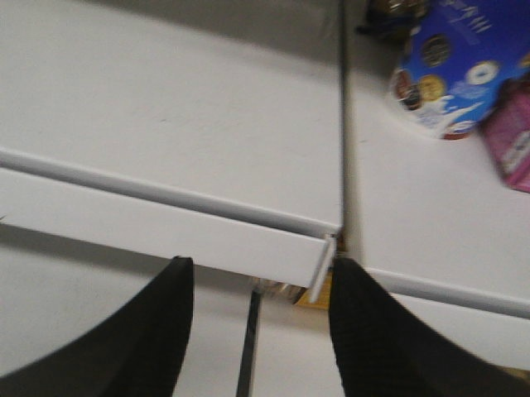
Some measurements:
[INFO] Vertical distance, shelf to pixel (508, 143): 0.017 metres
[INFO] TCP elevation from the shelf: 0.041 metres
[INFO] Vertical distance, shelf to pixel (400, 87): 0.020 metres
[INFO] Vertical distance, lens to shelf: 0.143 metres
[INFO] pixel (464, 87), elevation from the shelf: 0.042 metres
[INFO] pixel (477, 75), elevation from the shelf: 0.051 metres
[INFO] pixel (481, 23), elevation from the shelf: 0.079 metres
